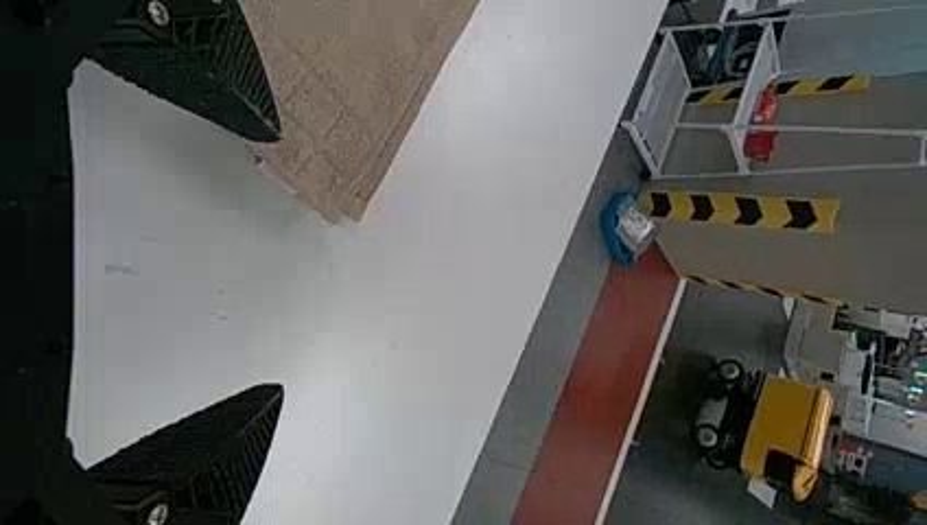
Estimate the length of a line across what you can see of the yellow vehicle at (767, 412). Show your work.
True span ~ 72.3 cm
Opposite edges: (748, 475), (778, 377)
Span in the image = sqrt((778 - 748)**2 + (475 - 377)**2) = 102 px
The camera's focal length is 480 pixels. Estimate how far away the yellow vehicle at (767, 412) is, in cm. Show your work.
Depth = focal length * true span / span in the image = 480 * 72.3 / 102 = 340.2 cm
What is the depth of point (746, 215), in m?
1.995
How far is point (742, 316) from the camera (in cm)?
410.8
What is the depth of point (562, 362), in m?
2.060
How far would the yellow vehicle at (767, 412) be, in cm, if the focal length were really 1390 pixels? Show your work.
Depth = focal length * true span / span in the image = 1390 * 72.3 / 102 = 985.3 cm
